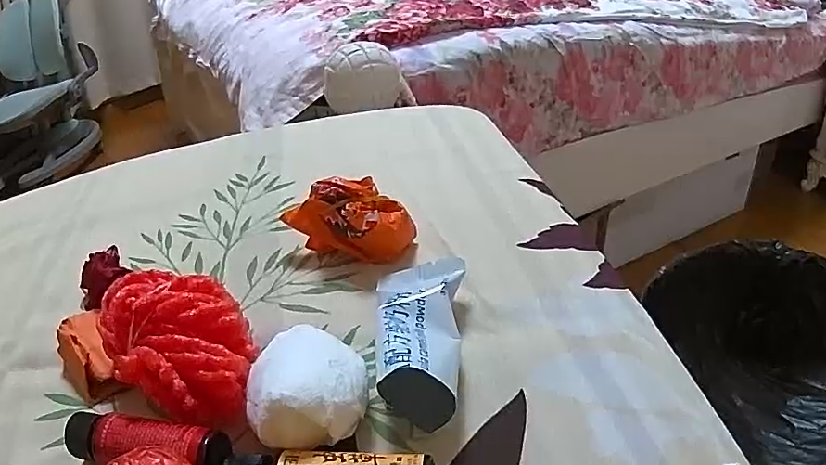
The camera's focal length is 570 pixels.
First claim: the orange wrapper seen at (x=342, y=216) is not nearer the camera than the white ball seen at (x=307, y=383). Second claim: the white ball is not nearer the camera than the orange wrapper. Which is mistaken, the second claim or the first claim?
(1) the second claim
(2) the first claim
1
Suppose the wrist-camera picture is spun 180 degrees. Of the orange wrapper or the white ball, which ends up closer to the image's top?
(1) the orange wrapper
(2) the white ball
2
